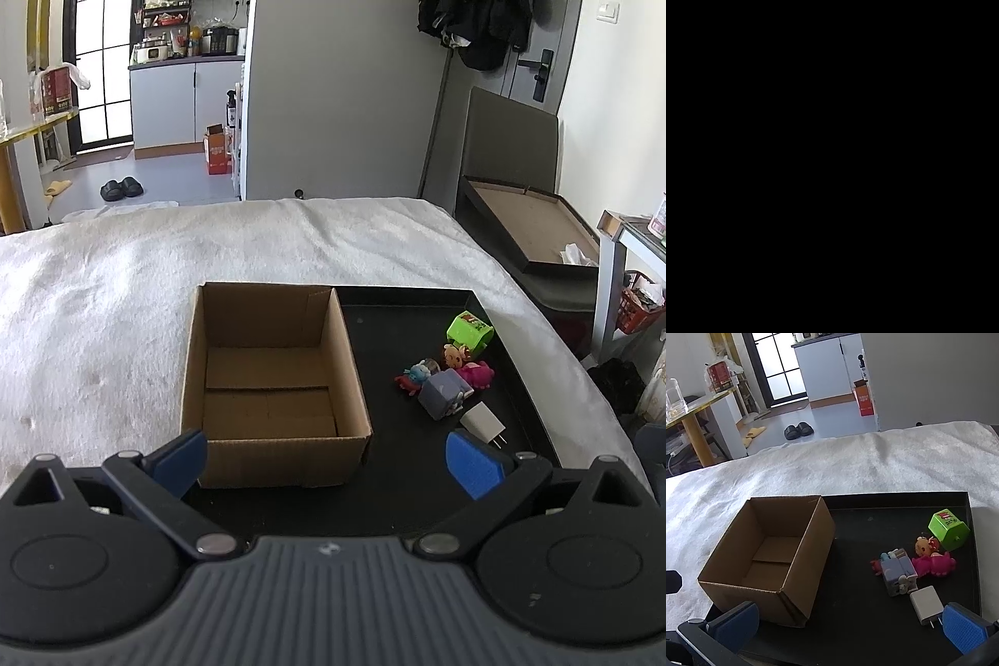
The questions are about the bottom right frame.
the green toy house at [949, 527]_width (m): 0.050
depth reading for the pink toy at [936, 564] (m): 0.398
viewer distance to the black tray at [865, 627] (m): 0.378
